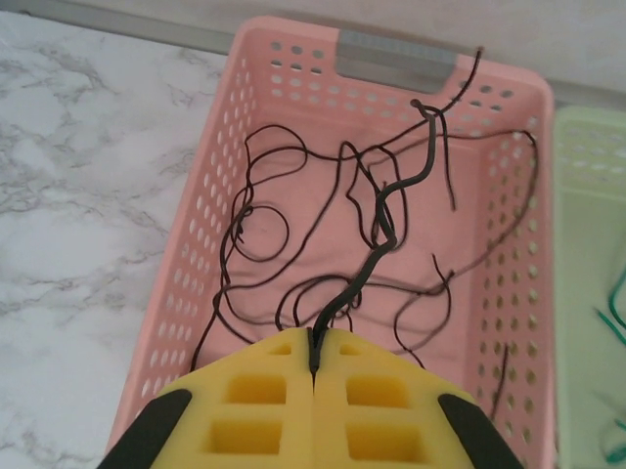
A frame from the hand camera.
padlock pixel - no padlock in view
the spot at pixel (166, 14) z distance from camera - 0.342 m
